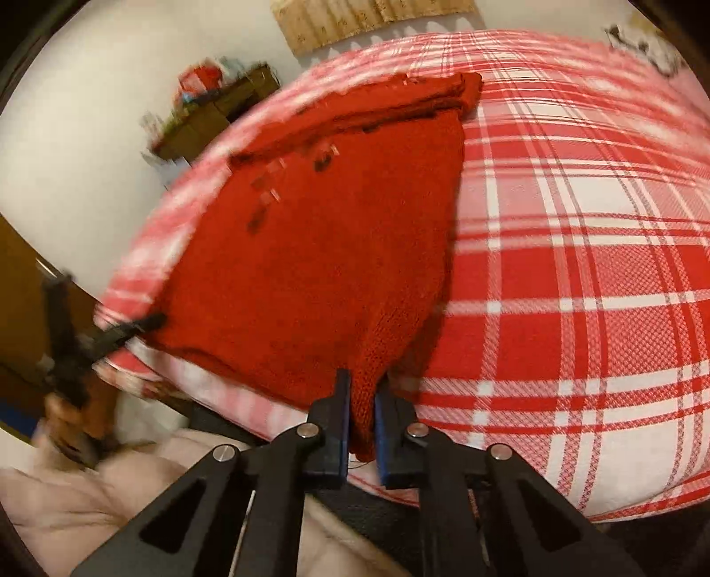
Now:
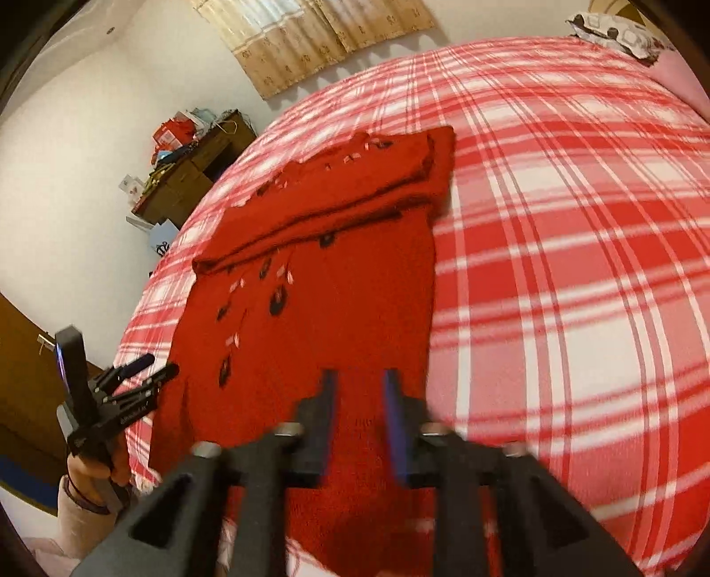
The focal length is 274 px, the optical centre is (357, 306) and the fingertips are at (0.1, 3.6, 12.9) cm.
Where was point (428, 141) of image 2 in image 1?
[460, 77]
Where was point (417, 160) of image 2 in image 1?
[452, 85]
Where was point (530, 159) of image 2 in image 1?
[542, 100]
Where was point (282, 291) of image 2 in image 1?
[327, 157]
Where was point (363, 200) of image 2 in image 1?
[404, 105]
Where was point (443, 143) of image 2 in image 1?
[472, 80]
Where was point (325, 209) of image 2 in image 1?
[369, 110]
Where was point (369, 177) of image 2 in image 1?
[410, 92]
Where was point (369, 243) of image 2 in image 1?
[408, 128]
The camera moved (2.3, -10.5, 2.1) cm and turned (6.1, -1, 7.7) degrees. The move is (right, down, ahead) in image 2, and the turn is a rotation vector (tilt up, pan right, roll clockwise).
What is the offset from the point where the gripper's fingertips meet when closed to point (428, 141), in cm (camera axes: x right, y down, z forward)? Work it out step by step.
In image 1: (460, 77)
Lens distortion: too large to triangulate
Estimated depth ≈ 24.5 cm
Right of the camera ≈ 7.5 cm
Down from the camera ≈ -17.5 cm
Offset = (right, down, depth) − fingertips = (7.5, -17.5, 24.5) − (0.1, 3.6, 12.9) = (7.4, -21.1, 11.6) cm
Between the fingers? no
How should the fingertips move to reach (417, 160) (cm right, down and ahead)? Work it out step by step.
In image 1: (452, 85)
Lens distortion: too large to triangulate
Estimated depth ≈ 22.9 cm
Right of the camera ≈ 5.7 cm
Down from the camera ≈ -13.8 cm
Offset = (right, down, depth) − fingertips = (5.7, -13.8, 22.9) − (0.1, 3.6, 12.9) = (5.6, -17.4, 10.0) cm
Between the fingers? no
